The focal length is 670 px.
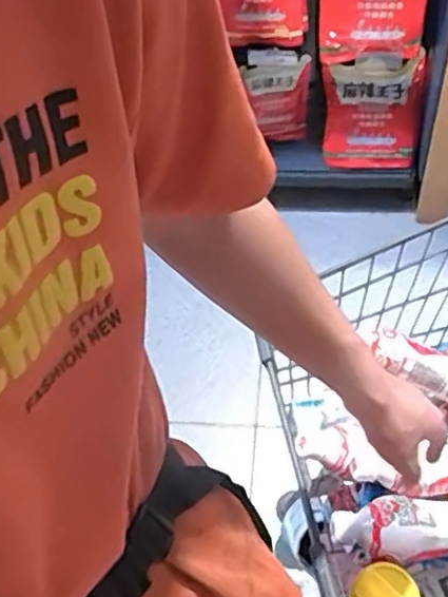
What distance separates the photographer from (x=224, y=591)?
1.269ft

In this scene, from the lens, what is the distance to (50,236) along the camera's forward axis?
0.246 m

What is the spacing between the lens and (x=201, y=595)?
38.1 cm

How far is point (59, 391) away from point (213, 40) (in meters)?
0.163

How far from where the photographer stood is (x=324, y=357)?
0.489m

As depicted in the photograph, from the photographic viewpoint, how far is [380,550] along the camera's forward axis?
66.9cm

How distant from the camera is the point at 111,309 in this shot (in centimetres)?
29.5

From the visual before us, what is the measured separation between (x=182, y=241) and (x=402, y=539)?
1.403 ft

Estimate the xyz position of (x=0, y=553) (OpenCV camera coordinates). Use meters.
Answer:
(-0.084, 0.097, 0.269)

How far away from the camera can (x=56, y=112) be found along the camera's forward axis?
0.218m

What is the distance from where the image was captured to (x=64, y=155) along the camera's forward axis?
0.754 ft

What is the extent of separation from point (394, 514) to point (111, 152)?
558 mm

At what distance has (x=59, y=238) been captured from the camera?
25.0 cm

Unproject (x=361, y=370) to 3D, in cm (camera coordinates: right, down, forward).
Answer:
(10.2, 5.3, 48.9)

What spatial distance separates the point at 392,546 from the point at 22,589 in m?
0.487

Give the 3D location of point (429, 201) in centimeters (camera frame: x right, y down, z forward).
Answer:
(51.8, -24.3, 163.2)
